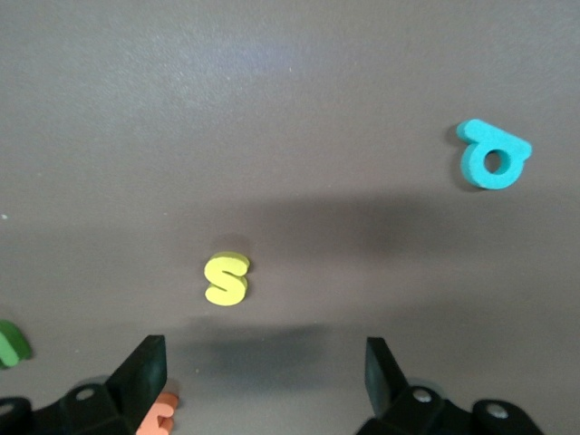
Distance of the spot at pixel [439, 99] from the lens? ~15.5 centimeters
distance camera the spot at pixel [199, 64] ~15.4 centimeters
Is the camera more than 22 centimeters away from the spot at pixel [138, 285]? nope
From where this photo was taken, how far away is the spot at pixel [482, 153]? ~15.1 centimeters
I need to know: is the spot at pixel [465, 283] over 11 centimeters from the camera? yep
